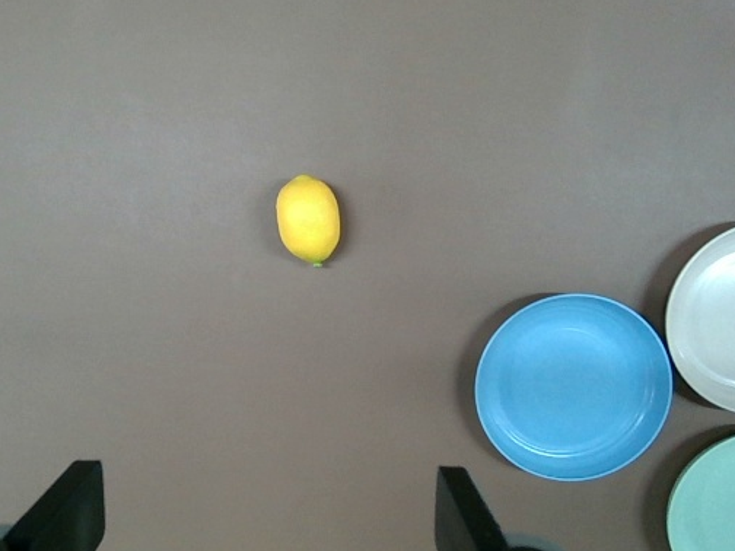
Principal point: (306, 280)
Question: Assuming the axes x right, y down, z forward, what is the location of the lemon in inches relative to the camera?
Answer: (0.0, -2.9, 21.7)

